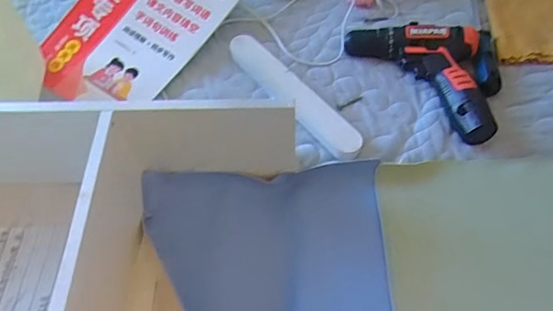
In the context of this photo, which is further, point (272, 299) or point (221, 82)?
point (221, 82)

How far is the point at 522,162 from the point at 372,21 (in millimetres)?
303

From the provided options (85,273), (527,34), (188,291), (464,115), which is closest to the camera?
(85,273)

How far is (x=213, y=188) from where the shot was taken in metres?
0.572

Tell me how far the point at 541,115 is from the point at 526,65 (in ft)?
0.279

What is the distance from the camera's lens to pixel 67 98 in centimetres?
67.4

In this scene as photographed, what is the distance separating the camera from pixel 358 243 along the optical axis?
1.693ft

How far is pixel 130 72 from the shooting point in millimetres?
679

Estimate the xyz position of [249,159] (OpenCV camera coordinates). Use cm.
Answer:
(-3.3, 0.5, 57.2)

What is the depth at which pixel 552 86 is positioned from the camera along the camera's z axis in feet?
2.088

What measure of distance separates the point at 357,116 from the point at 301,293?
0.829 ft

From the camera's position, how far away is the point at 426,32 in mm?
656

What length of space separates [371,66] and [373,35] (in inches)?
1.74

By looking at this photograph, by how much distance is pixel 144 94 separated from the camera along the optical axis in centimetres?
66.2

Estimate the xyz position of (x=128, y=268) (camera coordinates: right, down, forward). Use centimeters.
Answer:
(-15.8, 12.1, 50.1)

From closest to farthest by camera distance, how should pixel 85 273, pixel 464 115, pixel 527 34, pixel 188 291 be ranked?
pixel 85 273 → pixel 188 291 → pixel 464 115 → pixel 527 34

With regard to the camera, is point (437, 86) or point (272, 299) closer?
point (272, 299)

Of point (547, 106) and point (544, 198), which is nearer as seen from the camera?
point (544, 198)

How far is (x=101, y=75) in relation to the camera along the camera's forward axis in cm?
68.7

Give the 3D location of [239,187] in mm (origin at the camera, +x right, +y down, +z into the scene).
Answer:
(-45, 39, 571)

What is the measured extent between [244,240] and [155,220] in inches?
4.24

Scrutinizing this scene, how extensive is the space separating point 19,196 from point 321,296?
0.389 meters

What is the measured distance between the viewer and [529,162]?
1.915 feet
